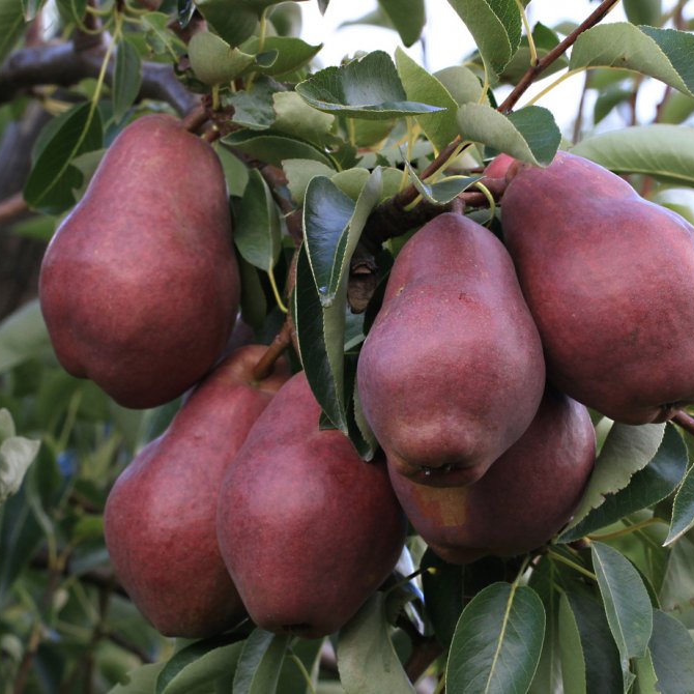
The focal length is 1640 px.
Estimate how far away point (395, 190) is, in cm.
53.8
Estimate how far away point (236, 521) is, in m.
0.52
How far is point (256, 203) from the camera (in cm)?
60.0
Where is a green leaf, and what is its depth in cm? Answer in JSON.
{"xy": [670, 157], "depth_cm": 61.1}
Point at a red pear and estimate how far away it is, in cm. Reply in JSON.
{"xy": [144, 268], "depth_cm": 56.4}
